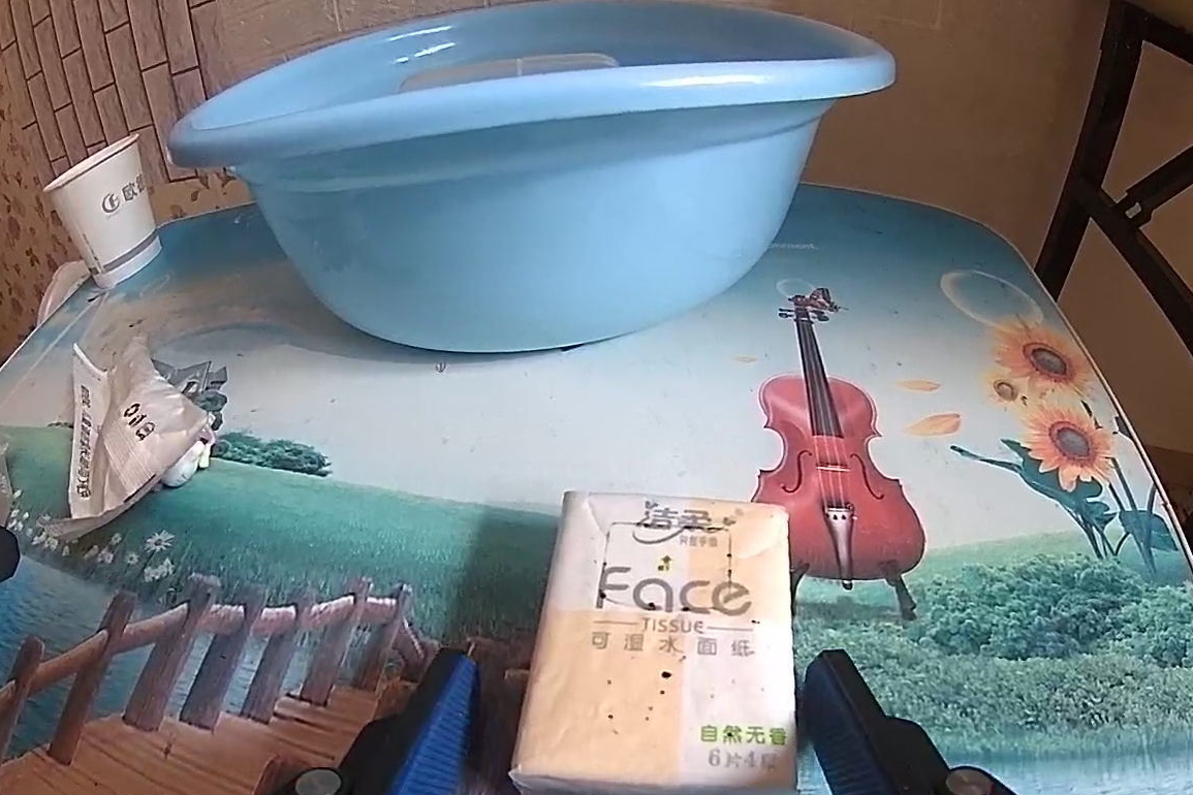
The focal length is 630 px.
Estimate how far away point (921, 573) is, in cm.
14.1
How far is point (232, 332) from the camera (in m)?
0.219
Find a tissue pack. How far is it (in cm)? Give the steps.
Pixel: (659, 699)
Edges: (535, 649), (792, 661)
Span in the image = √((792 - 535)² + (661 - 649)²) = 257 px
Actual span ≈ 4.5 cm
Depth = focal length × actual span / span in the image = 630 × 4.5 / 257 = 11.0 cm
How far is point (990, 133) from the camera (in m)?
0.545
